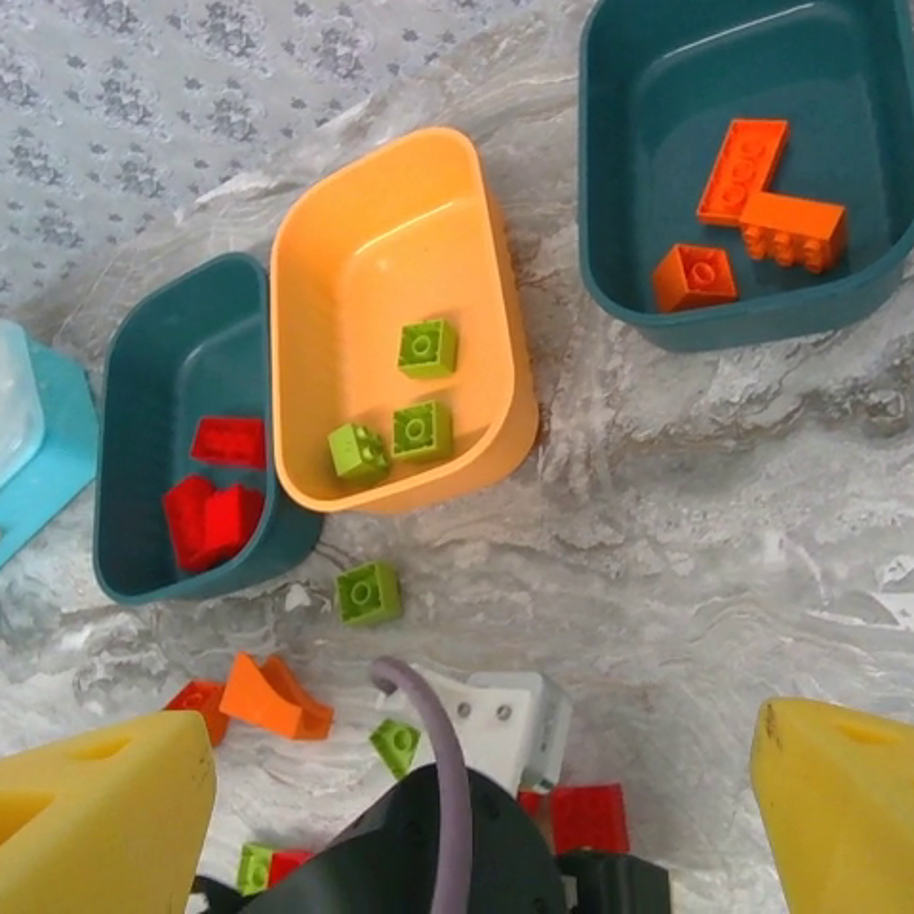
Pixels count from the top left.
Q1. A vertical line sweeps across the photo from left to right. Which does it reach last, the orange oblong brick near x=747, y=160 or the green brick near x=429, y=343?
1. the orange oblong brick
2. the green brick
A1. 1

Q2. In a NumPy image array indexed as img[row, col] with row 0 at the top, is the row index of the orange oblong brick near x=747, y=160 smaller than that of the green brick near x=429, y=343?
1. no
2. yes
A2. 2

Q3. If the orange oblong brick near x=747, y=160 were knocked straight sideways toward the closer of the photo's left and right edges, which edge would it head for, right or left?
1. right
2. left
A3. 1

